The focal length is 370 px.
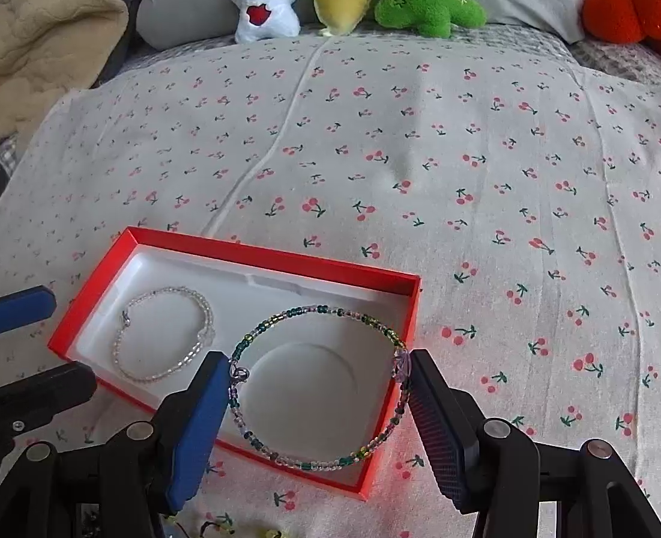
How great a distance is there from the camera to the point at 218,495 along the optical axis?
0.494ft

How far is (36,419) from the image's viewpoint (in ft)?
0.304

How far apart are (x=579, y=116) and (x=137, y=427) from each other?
377 millimetres

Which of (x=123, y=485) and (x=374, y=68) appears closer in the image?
(x=123, y=485)

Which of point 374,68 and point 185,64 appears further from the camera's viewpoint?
point 185,64

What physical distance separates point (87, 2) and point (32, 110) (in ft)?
0.938

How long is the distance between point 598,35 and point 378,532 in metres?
0.765

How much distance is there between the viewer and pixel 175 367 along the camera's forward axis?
0.164 metres

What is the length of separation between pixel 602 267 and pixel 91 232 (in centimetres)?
41.4

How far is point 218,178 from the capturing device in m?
0.297

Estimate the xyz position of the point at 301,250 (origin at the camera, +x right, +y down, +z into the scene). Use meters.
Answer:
(-0.018, -0.011, 0.237)

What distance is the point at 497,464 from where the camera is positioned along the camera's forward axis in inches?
2.58

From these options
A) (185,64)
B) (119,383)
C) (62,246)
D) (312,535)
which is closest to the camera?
(312,535)

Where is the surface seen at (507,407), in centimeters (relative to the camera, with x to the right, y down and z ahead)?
(8.7, 6.8, 15.9)

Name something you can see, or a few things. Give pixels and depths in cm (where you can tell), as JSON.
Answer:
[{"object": "red box", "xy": [221, 250], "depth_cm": 18.7}, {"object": "green-and-purple beaded bracelet", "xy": [317, 388]}, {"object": "clear beaded bracelet", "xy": [164, 336]}]

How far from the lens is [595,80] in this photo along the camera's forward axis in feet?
0.946

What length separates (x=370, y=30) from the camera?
1.582 ft

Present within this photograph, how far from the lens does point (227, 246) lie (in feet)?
0.599
